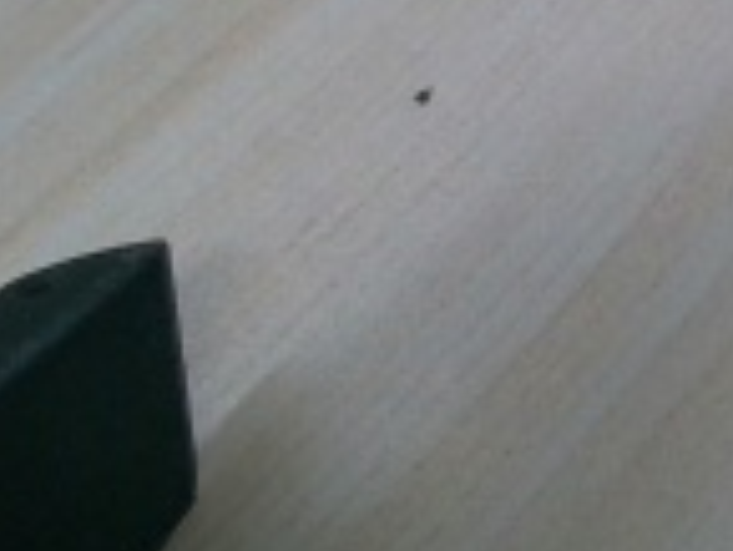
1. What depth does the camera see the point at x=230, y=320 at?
112 millimeters
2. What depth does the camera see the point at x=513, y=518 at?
99 millimeters
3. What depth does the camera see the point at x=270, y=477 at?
105 millimeters
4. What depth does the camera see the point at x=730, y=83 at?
111 millimeters
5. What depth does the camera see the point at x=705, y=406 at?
99 millimeters
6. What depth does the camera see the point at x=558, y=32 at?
118 millimeters
